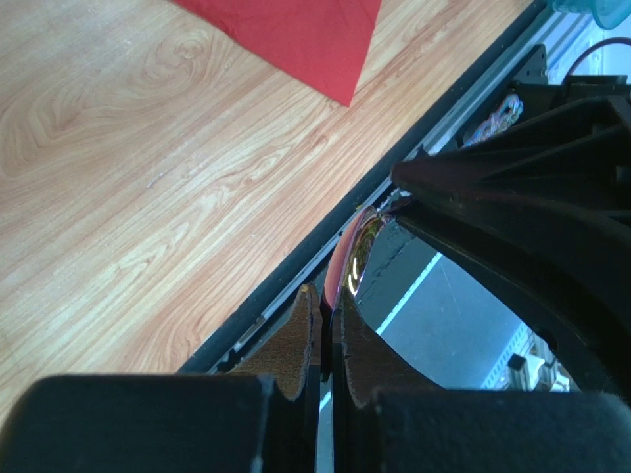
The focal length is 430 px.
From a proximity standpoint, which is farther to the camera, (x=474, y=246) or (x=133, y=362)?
(x=133, y=362)

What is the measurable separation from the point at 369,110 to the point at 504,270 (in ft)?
0.847

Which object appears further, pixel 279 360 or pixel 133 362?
pixel 133 362

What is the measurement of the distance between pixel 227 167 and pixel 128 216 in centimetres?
7.2

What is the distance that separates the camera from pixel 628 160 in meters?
0.120

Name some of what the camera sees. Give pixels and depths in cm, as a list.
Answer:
- red paper napkin (303, 35): 30.2 cm

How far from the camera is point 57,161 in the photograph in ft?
0.747

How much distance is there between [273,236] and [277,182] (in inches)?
1.69

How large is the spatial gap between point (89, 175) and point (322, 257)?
20.4cm

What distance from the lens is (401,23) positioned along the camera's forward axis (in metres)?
0.366

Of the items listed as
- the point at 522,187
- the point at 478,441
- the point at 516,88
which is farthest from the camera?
the point at 516,88

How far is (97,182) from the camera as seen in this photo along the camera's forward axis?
0.243 m

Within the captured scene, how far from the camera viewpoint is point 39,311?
9.50 inches

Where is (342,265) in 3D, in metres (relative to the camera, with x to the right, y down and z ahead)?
(0.008, 0.009, 0.128)

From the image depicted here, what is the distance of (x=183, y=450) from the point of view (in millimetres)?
30

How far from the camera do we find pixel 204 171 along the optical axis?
284mm

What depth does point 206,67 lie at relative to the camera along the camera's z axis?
10.44 inches

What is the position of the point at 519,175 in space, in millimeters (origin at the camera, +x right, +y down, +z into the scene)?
(68, -20, 139)
